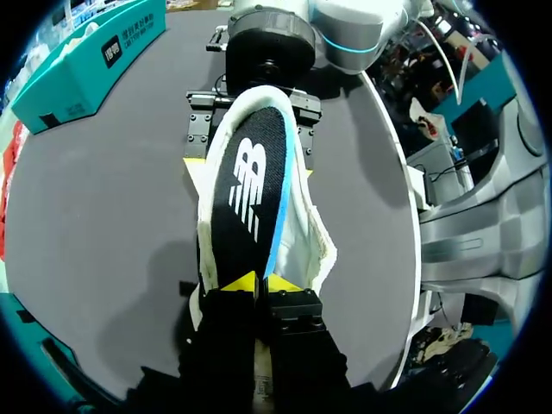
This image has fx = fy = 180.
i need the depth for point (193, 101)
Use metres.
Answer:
0.138 m
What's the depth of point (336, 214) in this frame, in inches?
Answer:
9.3 in
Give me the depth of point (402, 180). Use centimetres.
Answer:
30.5 cm
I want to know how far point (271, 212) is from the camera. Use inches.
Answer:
3.8 in
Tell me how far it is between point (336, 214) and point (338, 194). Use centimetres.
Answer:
2.9 cm
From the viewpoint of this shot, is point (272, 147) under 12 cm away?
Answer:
yes
